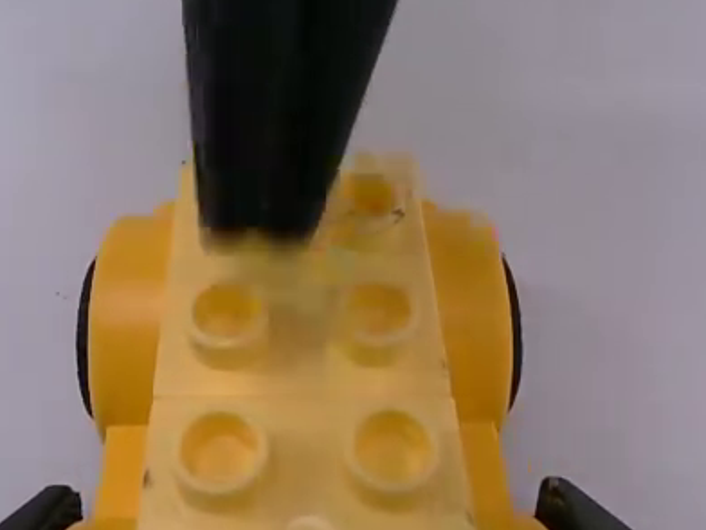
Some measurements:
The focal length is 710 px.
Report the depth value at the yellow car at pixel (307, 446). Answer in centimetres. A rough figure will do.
7
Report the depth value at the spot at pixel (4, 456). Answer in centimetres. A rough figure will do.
11
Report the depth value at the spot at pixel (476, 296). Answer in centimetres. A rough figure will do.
9
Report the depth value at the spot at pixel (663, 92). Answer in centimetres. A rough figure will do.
17
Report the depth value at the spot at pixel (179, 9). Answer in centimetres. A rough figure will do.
19
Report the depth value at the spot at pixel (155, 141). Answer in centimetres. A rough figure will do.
16
